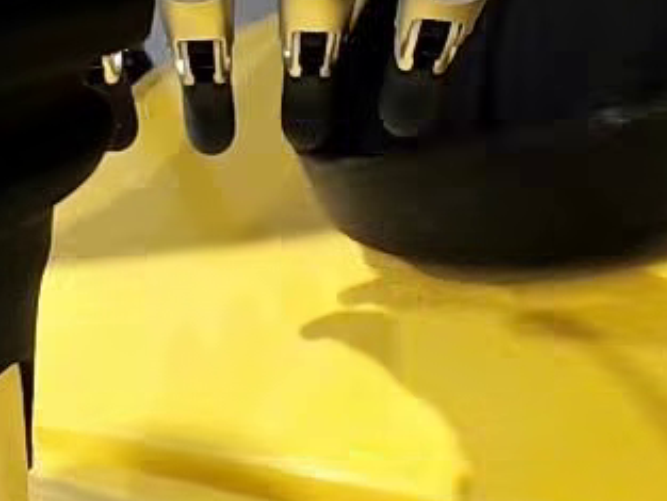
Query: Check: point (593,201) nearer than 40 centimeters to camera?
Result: yes
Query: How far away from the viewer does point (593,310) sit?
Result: approximately 14.7 centimeters
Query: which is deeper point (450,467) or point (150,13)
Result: point (450,467)
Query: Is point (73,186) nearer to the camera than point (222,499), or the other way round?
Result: point (73,186)
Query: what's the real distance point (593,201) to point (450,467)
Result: approximately 6.1 centimeters
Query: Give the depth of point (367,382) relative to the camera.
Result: approximately 15.8 centimeters
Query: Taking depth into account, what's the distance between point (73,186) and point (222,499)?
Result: approximately 10.4 centimeters
